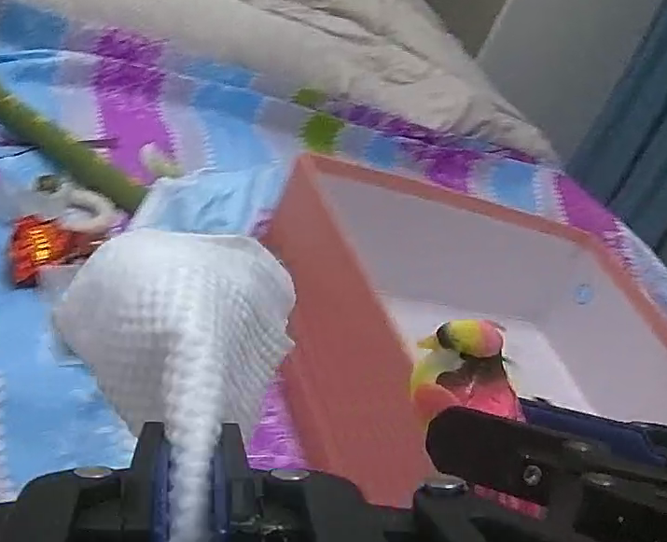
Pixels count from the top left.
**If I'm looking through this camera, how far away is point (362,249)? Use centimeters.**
~61 centimetres

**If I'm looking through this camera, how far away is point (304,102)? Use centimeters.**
~87 centimetres

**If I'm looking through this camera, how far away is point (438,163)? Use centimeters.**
~94 centimetres

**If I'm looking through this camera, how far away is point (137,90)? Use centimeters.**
~73 centimetres

